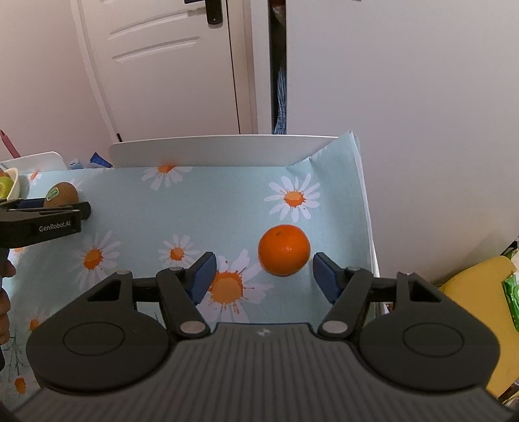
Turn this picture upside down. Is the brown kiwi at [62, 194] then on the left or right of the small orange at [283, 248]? Right
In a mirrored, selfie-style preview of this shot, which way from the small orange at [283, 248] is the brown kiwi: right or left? Right
